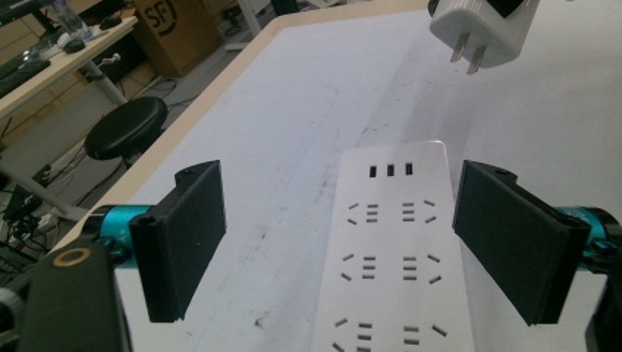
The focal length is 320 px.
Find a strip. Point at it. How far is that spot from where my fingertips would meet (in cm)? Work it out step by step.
Where the fingertips would meet: pixel (338, 197), depth ≈ 11.4 cm
Strip: pixel (396, 248), depth ≈ 20.7 cm
Forward = object depth − fingertip depth = 20.7 − 11.4 = 9.3 cm
Right of the fingertips ≈ 4.6 cm
Down from the fingertips ≈ 4.0 cm
Total distance = √(forward² + right² + down²) = √(9.3² + 4.6² + 4.0²) = 11.1 cm
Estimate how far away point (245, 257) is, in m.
0.276
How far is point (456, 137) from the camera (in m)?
0.294
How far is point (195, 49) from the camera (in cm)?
239.9
